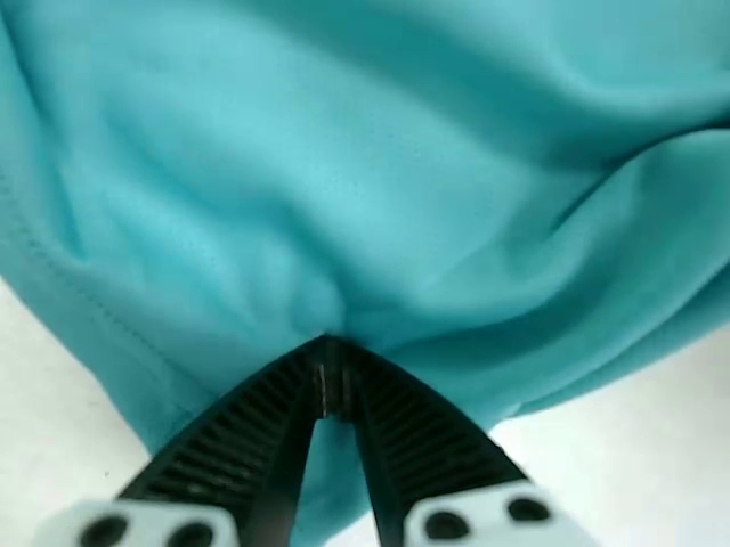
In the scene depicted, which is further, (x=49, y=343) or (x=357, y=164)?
(x=49, y=343)

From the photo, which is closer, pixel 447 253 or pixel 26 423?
pixel 447 253

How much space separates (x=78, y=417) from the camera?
13.8 cm

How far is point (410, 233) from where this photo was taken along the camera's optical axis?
11.2 centimetres

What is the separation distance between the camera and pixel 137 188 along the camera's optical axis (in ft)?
0.361

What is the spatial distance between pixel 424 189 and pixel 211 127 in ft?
0.150

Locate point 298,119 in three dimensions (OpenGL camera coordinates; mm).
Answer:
(-13, 32, -106)

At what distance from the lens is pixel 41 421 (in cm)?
13.8

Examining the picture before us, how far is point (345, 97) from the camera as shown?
10.6cm

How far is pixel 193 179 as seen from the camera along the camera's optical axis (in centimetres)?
10.9

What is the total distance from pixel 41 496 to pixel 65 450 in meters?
0.018

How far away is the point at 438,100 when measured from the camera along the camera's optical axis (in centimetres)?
10.7

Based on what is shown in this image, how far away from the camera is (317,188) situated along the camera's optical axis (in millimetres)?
107

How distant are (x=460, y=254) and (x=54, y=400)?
0.112 m

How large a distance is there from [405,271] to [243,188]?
0.127ft

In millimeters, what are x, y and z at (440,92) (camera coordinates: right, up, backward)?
(16, 37, -106)

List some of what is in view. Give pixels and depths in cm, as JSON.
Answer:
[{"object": "teal shirt", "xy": [378, 171], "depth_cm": 10.9}]
